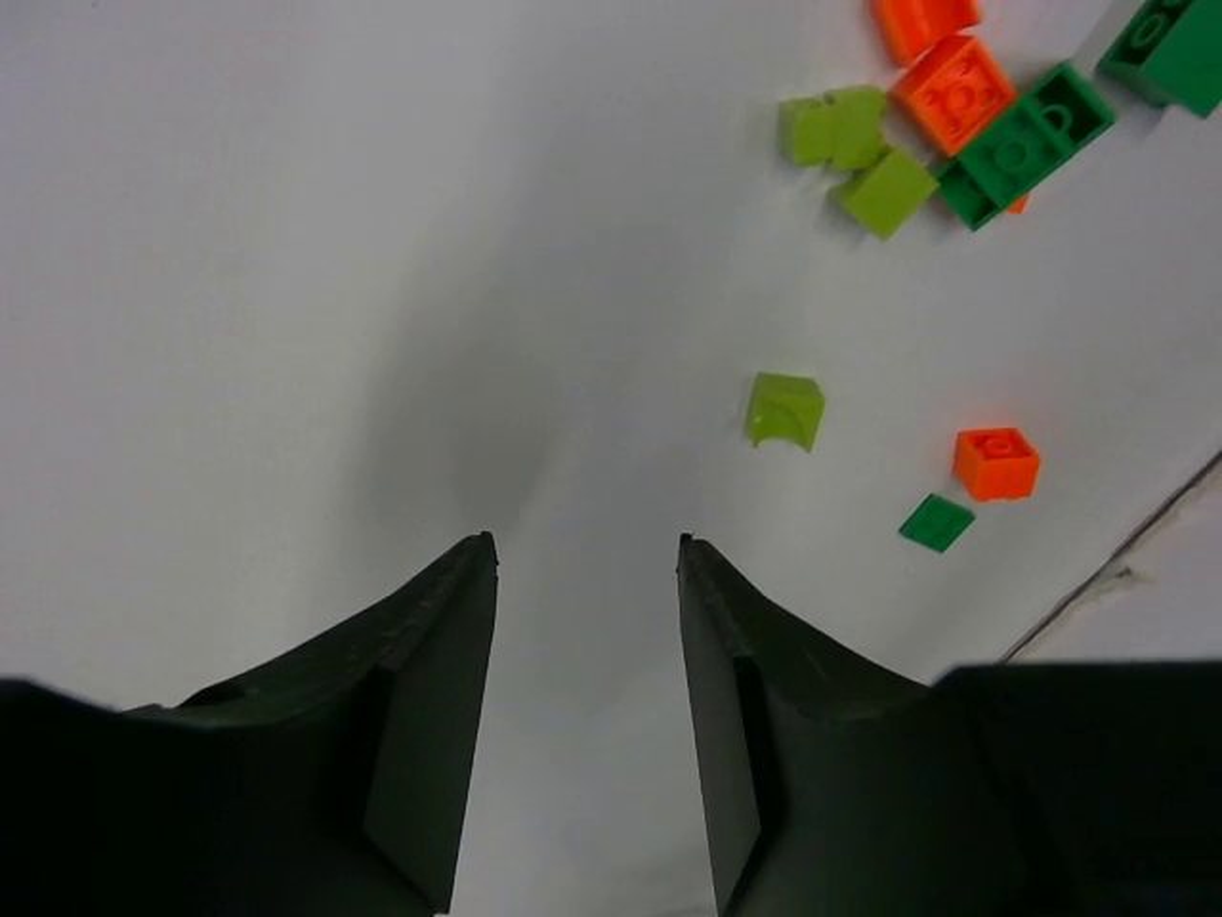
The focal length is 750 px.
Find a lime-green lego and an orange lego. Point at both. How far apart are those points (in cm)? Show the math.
Lime-green lego: at (787, 402), depth ≈ 19.1 cm
Orange lego: at (995, 459), depth ≈ 19.8 cm
Offset in the image plane ≈ 5.9 cm
Depth offset = 19.8 − 19.1 = 0.7 cm
Total distance = √(offset in the image plane² + depth offset²) = √(5.9² + 0.7²) = 5.9 cm
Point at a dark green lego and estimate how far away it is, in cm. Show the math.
Position in the image: (940, 520)
Edge pixels: (920, 543), (954, 504)
Size in the image = √((954 − 920)² + (543 − 504)²) = 52 px
Real size ≈ 1.5 cm
Depth = focal length × real size ÷ size in the image = 750 × 1.5 ÷ 52 = 21.6 cm
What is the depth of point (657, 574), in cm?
23.5
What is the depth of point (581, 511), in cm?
22.1
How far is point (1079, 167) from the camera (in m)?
0.168
